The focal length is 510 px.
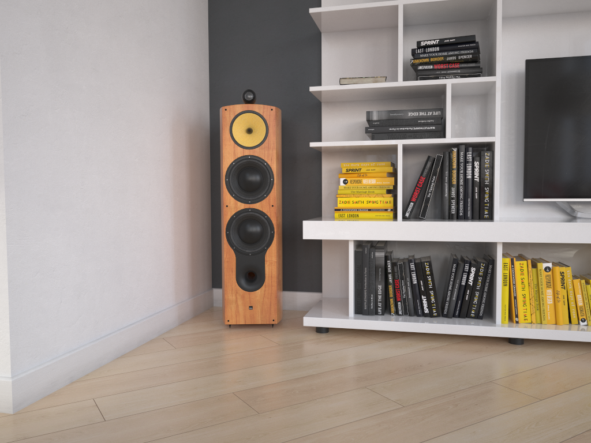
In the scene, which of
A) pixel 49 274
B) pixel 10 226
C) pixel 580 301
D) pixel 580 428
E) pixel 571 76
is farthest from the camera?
pixel 571 76

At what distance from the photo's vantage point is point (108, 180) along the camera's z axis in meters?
1.89

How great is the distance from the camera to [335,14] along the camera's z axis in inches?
91.6

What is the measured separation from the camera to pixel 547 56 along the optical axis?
2.36m

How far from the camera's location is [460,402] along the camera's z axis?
1498 mm

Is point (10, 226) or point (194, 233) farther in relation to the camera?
point (194, 233)

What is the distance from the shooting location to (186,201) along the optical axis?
2.52 metres

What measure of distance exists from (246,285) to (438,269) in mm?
953

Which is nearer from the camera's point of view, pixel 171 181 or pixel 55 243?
pixel 55 243

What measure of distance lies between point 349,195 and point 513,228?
728 millimetres

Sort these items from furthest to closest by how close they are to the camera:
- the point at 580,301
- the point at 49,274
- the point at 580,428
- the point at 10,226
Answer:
the point at 580,301 → the point at 49,274 → the point at 10,226 → the point at 580,428

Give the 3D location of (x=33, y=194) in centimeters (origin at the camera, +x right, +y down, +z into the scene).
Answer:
(-78, -8, 153)

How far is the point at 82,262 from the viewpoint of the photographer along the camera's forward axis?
1746 mm

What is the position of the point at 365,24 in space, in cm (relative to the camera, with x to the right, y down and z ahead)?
(34, -95, 247)

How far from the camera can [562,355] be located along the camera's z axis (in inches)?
76.1

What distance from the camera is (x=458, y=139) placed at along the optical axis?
218 centimetres

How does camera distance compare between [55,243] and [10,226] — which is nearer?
[10,226]

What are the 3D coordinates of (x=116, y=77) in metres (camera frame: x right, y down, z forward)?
(-0.68, -0.54, 1.93)

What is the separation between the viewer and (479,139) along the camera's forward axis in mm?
2164

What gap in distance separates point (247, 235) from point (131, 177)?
569 mm

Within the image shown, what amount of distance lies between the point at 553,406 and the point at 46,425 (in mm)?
1403

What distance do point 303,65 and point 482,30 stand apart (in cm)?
88

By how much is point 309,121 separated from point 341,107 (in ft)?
0.62
